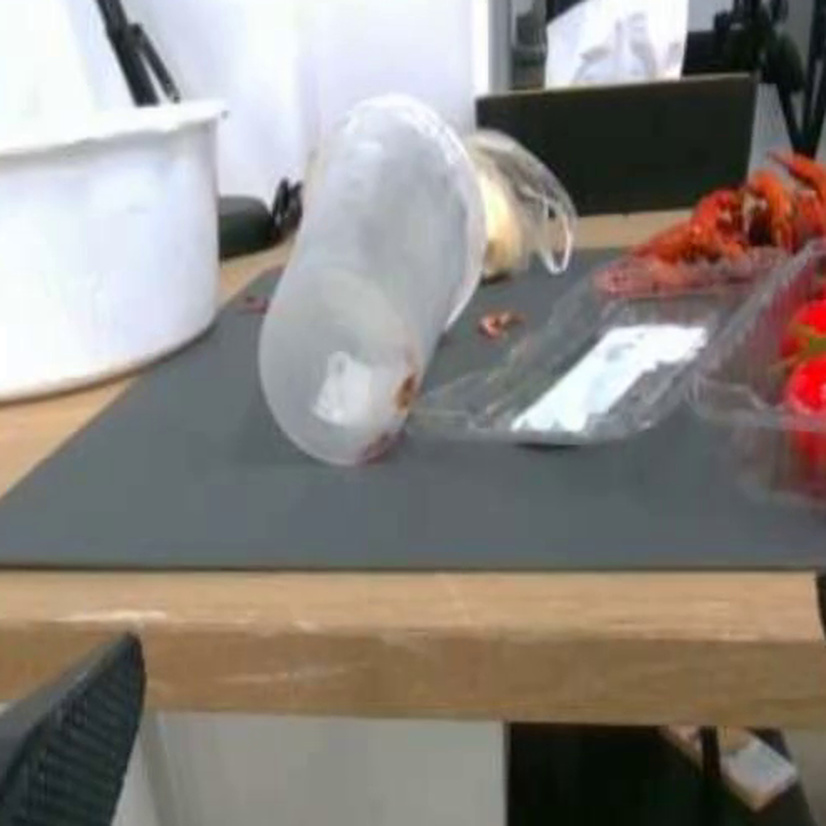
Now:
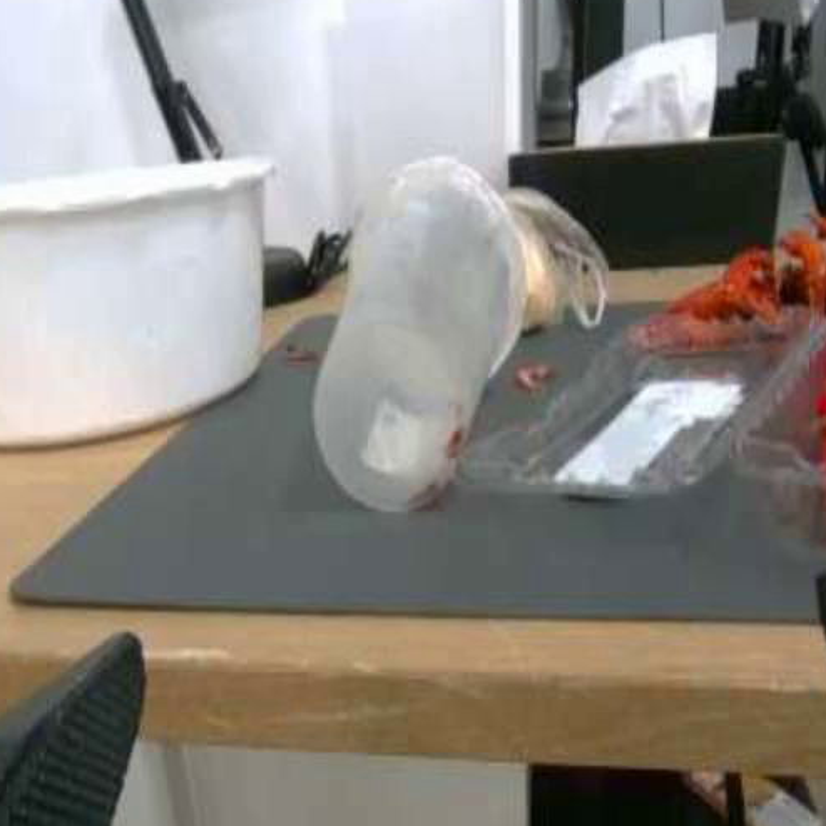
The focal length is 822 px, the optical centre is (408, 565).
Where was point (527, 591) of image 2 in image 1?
[478, 542]
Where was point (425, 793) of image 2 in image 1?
[401, 749]
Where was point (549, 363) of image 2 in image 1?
[512, 310]
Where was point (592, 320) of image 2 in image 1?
[559, 266]
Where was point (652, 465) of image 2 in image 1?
[611, 411]
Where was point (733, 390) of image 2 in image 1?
[696, 333]
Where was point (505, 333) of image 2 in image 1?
[464, 278]
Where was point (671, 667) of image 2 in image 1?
[622, 619]
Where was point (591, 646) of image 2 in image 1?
[540, 598]
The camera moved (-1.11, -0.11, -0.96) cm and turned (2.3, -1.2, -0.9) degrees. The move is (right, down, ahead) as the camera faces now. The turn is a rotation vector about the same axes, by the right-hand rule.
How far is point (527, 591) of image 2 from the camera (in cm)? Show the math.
In image 1: (478, 542)
Lens distortion: small
Without the rotation = (478, 542) rotated by (-2.3, 1.2, 0.9) degrees = (495, 576)
Disparity in x = 495 - 527 = -32 px
Pixels from centre = 495 - 408 = 87 px
Depth = (focal length * move right - pixels from centre * move ahead) / disparity = (822 * (-1.11) - 87 * (-0.96)) / (-32) = (-912.42 - (-83.52)) / (-32) = -828.9 / (-32) = 25.9 cm
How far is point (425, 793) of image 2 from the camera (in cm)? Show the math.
In image 1: (401, 749)
Lens distortion: small, but non-square pixels can throw off triangulation
Depth by eye: about 107.6 cm
